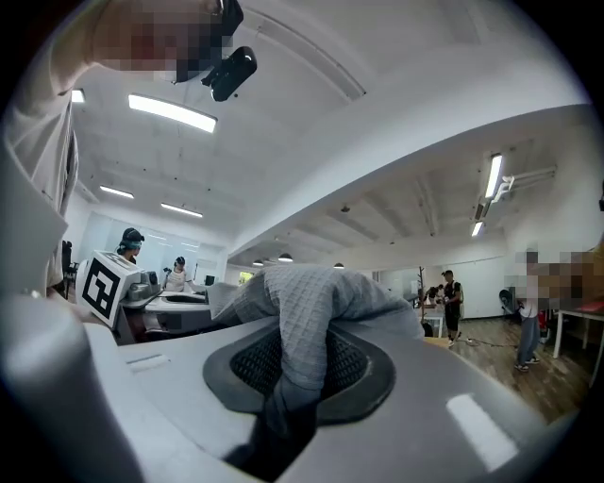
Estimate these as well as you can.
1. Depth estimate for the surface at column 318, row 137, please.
1.90 metres.
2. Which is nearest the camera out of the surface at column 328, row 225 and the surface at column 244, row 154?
The surface at column 244, row 154.
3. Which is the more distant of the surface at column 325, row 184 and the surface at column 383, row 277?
The surface at column 383, row 277.
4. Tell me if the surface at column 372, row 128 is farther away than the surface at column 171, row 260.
No.
